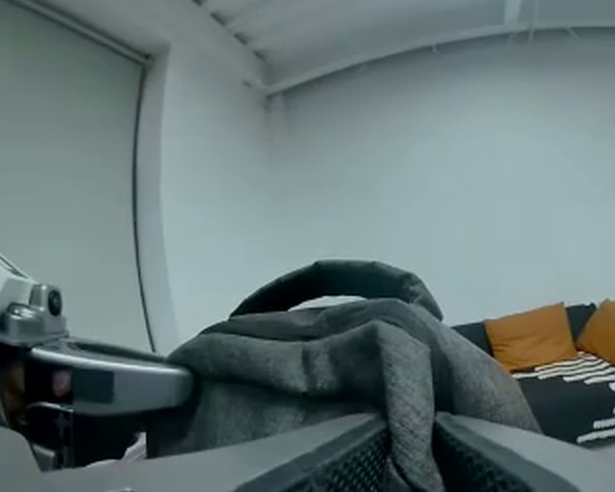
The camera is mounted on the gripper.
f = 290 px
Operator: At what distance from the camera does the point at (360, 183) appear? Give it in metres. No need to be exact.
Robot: 2.56 metres
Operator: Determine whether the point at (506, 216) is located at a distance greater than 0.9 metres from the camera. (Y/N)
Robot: Y
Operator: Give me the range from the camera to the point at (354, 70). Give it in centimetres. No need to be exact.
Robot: 266 centimetres
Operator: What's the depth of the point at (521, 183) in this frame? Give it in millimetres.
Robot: 1870 millimetres
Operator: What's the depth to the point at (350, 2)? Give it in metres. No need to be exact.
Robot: 2.05 metres
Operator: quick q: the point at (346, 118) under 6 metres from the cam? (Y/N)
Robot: Y
